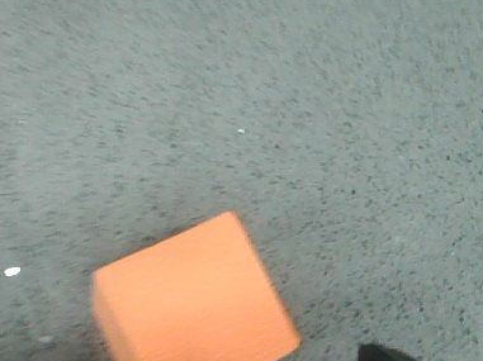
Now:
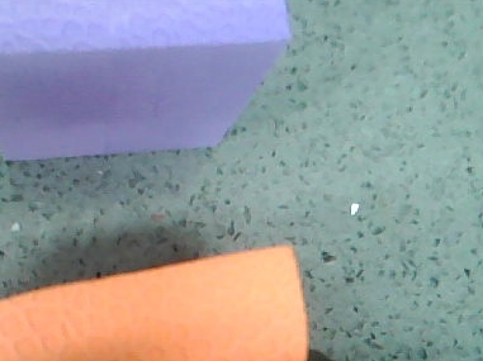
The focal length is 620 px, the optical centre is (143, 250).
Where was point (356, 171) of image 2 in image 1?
out of view
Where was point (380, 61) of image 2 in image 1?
out of view
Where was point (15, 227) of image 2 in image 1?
out of view
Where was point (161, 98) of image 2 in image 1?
out of view
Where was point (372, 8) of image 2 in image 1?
out of view
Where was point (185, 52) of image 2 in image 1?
out of view
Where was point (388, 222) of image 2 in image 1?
out of view
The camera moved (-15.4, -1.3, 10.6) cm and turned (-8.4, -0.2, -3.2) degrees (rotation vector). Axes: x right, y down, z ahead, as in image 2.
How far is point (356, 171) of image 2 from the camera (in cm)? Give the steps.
Match in image 1: out of view, so can't triangulate
Depth by eye ≈ 18.0 cm
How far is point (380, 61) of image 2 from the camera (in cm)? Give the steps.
Match in image 1: out of view, so can't triangulate
Depth by eye ≈ 18.7 cm
